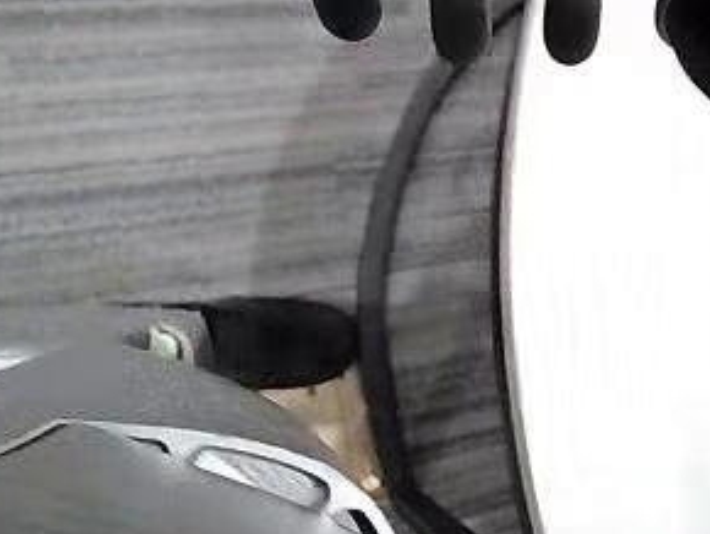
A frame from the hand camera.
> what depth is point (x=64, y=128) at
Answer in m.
About 0.585 m from the camera.
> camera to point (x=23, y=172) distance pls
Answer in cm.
Point (x=23, y=172) sits about 58.0 cm away.
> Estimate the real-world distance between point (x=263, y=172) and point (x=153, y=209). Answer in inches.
It's about 3.1 in.
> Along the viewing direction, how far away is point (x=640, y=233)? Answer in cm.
About 23.7 cm from the camera.
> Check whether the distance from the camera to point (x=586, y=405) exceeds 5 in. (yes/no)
yes
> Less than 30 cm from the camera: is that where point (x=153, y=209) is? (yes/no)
no
